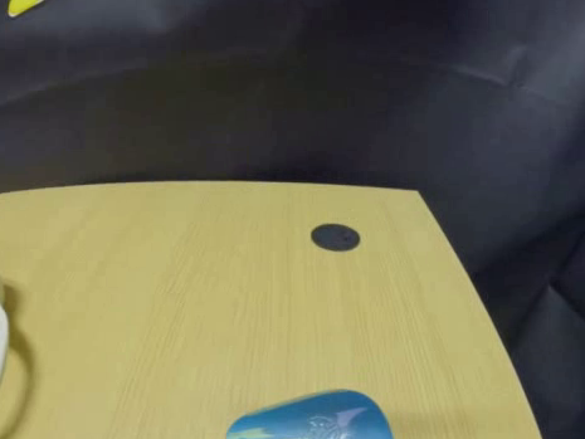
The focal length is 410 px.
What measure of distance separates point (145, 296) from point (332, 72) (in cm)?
42.0

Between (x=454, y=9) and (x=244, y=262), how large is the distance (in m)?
0.494

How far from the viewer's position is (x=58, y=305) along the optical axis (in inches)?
14.44

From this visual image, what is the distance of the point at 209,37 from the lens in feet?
1.727

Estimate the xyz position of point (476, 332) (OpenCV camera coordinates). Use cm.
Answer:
(17.9, 11.7, 35.7)

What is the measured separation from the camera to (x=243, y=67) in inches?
21.89

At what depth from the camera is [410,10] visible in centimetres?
49.9

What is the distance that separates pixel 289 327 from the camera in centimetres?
35.3

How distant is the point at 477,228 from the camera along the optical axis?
2.339 feet

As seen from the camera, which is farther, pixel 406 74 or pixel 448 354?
pixel 406 74

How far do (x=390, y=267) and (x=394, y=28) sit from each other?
379mm

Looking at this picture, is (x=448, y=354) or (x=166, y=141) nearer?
(x=448, y=354)

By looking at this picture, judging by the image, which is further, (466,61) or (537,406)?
(537,406)

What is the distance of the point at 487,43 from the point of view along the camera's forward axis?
0.520m

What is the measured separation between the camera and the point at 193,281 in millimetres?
409

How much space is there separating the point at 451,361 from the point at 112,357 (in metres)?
0.296

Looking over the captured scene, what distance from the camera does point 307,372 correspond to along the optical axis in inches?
12.09

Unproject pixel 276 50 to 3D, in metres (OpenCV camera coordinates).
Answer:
(-0.023, -0.273, 0.541)

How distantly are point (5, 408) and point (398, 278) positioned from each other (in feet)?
1.342

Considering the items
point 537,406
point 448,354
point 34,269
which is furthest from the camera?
point 537,406

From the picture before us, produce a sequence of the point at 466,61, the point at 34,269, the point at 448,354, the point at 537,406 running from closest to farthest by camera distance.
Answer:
the point at 448,354
the point at 34,269
the point at 466,61
the point at 537,406

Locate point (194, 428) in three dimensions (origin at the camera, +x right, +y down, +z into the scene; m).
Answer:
(-0.072, 0.165, 0.254)

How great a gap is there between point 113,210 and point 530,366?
95.0cm
